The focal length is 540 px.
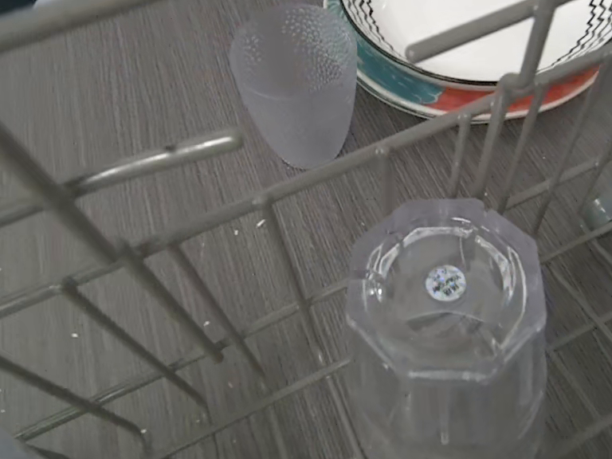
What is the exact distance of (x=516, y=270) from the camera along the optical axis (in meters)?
0.16

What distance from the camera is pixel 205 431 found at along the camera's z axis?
11.55 inches

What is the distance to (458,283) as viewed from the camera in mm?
166

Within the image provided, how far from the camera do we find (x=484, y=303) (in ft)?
0.53

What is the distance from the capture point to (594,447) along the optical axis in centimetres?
25.6

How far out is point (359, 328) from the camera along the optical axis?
173 millimetres

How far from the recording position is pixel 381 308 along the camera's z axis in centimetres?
17.2

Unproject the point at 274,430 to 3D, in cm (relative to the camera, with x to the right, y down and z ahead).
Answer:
(-1.3, 9.4, 28.8)

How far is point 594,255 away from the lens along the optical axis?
11.89 inches

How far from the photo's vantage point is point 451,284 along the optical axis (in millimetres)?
167
